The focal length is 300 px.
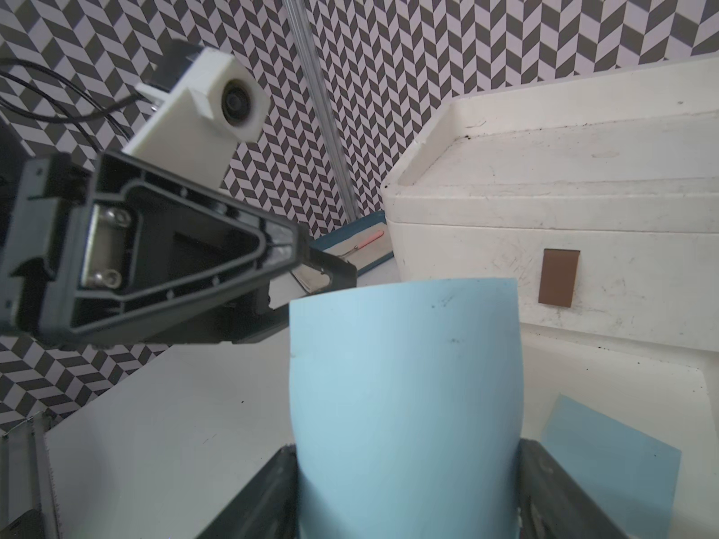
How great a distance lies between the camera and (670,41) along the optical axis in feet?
1.09

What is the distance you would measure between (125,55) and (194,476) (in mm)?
577

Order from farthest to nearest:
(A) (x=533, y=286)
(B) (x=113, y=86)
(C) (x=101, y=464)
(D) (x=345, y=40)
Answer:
(D) (x=345, y=40), (B) (x=113, y=86), (C) (x=101, y=464), (A) (x=533, y=286)

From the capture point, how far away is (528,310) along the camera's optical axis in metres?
0.21

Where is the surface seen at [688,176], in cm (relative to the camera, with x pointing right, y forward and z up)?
(21.1, 17.9, 5.6)

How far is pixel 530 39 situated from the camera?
1.373 ft

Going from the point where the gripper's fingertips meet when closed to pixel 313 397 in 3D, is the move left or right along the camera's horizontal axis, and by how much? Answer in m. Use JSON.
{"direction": "left", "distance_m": 0.023}

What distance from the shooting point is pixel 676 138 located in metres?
0.22

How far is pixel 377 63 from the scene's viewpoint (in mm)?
590

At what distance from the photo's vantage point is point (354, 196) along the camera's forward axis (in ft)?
2.66

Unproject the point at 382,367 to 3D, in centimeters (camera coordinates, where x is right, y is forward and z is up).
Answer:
(0.5, 6.5, -2.0)

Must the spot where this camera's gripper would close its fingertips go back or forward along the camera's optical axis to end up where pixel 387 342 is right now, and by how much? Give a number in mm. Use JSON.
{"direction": "back", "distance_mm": 27}

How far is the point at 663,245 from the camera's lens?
0.15m

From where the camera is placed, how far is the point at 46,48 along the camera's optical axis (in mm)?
455

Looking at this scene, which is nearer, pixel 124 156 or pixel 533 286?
pixel 124 156

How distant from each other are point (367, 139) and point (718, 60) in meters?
0.56

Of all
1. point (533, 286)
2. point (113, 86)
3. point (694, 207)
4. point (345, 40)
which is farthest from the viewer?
point (345, 40)

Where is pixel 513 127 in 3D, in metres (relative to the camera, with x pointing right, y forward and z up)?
(0.170, 0.323, 0.145)

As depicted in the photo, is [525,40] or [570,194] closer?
[570,194]

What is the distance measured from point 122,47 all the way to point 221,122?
51.7 cm

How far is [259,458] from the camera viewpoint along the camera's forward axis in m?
0.36

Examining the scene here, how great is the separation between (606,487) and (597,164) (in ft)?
0.69

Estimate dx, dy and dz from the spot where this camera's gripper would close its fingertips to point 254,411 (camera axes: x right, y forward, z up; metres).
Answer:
(-0.151, 0.319, -0.125)

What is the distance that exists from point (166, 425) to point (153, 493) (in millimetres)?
89

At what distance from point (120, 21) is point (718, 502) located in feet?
2.67

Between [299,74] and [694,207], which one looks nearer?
[694,207]

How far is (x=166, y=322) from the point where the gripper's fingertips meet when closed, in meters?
0.10
